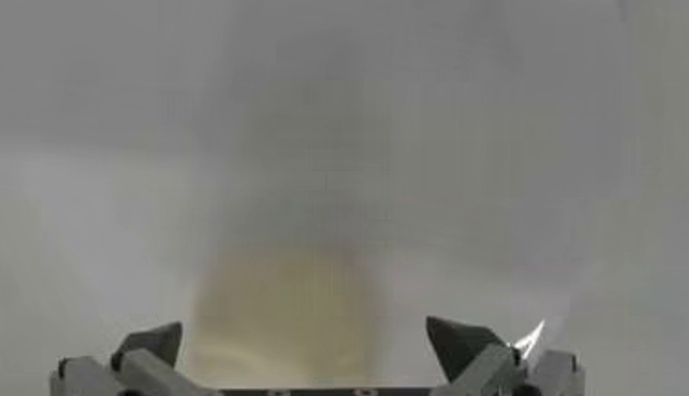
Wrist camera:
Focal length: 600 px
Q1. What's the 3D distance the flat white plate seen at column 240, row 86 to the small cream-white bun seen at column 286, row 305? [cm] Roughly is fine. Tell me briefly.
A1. The distance is about 10 centimeters.

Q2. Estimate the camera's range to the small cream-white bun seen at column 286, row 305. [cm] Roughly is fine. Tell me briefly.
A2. That's 26 centimeters.

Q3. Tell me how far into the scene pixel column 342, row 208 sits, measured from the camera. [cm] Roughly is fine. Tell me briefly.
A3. Around 27 centimeters.

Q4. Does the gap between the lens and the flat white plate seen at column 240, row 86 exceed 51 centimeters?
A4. Nope

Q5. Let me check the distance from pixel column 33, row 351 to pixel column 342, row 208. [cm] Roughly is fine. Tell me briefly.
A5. ~14 centimeters

